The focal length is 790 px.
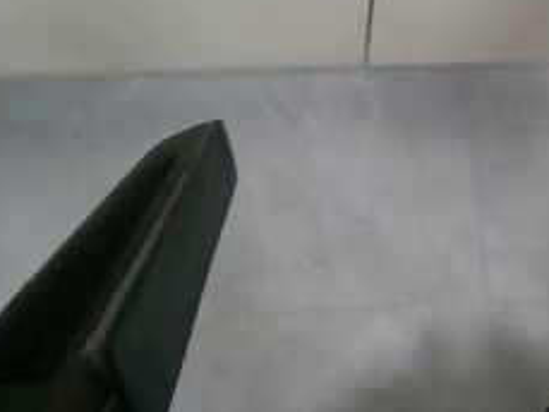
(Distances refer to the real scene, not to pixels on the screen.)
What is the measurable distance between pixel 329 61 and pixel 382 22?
3.16 inches

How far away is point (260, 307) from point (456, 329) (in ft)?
0.65

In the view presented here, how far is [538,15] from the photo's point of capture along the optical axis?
68.3 centimetres

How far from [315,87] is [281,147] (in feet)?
0.26

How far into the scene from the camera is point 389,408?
0.77 meters

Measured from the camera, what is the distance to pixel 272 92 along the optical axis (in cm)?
86.3

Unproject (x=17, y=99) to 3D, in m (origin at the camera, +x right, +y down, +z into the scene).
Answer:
(-0.249, -0.109, 0.867)

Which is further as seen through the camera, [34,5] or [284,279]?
[284,279]

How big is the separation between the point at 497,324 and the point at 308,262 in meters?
0.20

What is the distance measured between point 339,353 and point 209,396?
0.13 meters

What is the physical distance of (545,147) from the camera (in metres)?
0.83

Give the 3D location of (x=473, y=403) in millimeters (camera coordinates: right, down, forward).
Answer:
(197, 198, 767)

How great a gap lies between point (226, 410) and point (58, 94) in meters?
0.36

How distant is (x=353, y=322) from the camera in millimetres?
796

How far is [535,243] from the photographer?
80.6 centimetres

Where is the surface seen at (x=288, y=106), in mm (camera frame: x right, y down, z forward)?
(18, -108, 857)

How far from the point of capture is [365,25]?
0.69 meters

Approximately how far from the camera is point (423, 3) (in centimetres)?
65.9

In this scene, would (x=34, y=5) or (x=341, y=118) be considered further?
(x=341, y=118)

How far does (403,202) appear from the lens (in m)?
0.83
